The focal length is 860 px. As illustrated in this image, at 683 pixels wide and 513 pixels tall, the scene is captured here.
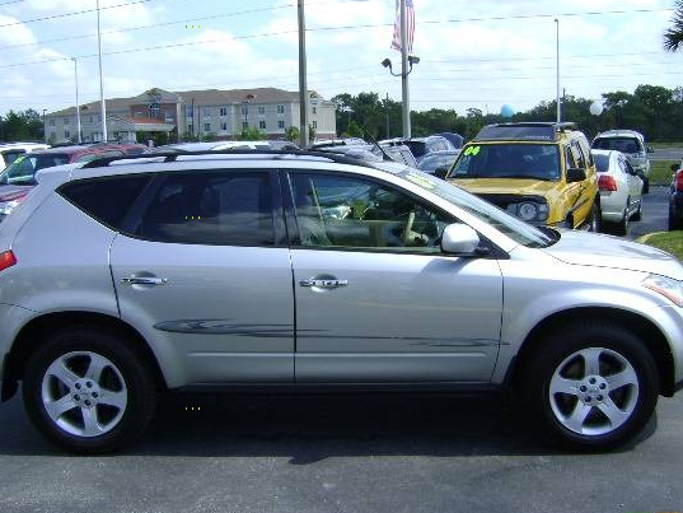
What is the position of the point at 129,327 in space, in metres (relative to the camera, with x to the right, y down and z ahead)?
(-1.23, 0.41, 4.97)

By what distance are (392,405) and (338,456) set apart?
1.01m

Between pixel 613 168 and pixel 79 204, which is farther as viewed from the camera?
pixel 613 168

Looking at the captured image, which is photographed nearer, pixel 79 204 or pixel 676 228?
pixel 79 204

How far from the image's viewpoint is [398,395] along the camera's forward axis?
16.3 feet

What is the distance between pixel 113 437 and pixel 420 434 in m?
1.84

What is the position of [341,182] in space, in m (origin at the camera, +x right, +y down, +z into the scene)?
(0.00, -0.43, 5.03)

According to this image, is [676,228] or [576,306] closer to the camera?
[576,306]

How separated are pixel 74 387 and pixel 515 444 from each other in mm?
2607

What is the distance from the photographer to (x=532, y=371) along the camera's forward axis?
4.85 meters

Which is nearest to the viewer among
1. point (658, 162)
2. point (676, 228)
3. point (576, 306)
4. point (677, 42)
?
point (576, 306)

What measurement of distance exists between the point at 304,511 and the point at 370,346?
104cm

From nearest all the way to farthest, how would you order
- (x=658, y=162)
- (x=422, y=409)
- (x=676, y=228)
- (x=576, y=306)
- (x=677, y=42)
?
(x=576, y=306) → (x=422, y=409) → (x=676, y=228) → (x=677, y=42) → (x=658, y=162)

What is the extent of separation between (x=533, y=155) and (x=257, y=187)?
24.8 feet

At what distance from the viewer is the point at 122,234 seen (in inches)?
197

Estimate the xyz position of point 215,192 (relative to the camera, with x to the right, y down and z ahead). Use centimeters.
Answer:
(-74, -37, 507)

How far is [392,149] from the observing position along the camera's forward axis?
16640 mm

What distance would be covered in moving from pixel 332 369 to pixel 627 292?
1709 mm

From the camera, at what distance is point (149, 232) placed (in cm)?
500

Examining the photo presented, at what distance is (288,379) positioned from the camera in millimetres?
4947

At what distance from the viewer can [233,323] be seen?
15.9 feet

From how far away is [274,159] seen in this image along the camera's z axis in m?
5.17

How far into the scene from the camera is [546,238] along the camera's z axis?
18.1 feet
